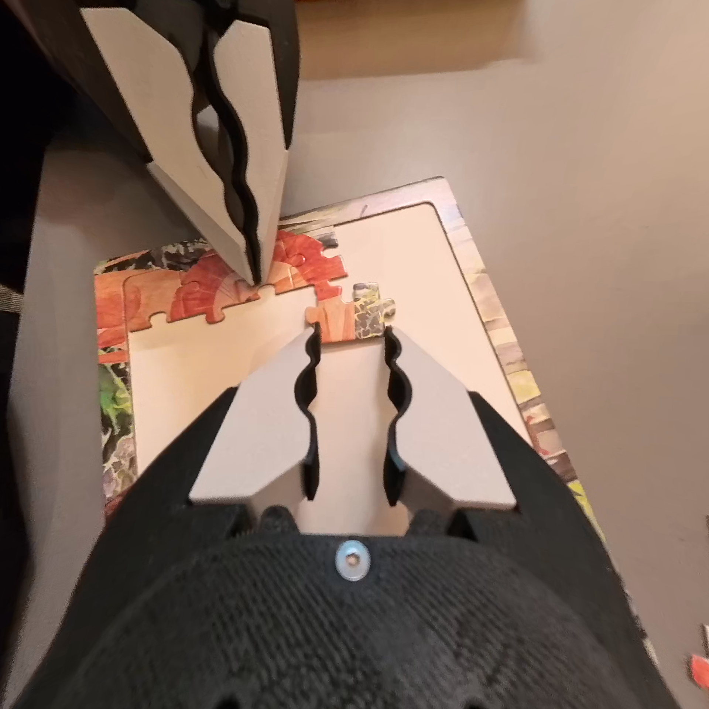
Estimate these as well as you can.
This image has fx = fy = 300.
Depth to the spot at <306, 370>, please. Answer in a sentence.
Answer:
From the viewpoint of this photo, the spot at <306, 370> is 4.0 inches away.
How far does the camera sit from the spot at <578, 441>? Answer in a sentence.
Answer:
Along the camera's viewing axis, the spot at <578, 441> is 5.6 inches out.
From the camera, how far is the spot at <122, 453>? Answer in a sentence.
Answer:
Measured from the camera, the spot at <122, 453> is 5.8 inches away.
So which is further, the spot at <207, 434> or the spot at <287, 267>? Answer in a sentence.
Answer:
Of the spot at <207, 434> and the spot at <287, 267>, the camera is farther from the spot at <287, 267>.
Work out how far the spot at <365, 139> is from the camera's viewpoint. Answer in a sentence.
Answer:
The distance from the camera to the spot at <365, 139> is 7.7 inches.
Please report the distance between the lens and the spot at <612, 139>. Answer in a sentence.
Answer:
The camera sees the spot at <612, 139> at a depth of 7.3 inches.
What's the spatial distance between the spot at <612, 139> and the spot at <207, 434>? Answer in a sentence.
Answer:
The actual distance between the spot at <612, 139> and the spot at <207, 434> is close to 10.8 inches.
